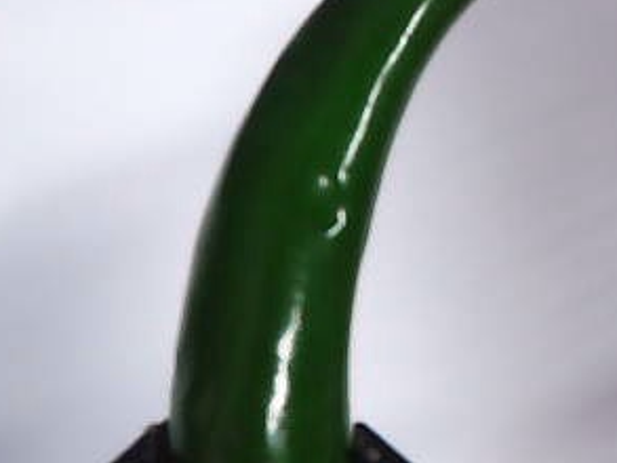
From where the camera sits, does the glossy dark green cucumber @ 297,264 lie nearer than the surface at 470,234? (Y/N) Y.
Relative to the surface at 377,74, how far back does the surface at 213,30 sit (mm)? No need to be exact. I'd say 261 millimeters.
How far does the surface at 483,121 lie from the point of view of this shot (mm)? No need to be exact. Somewhere near 389 millimeters.
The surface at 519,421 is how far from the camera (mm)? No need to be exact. 341 millimeters or so.
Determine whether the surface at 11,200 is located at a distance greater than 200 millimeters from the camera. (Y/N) Y.
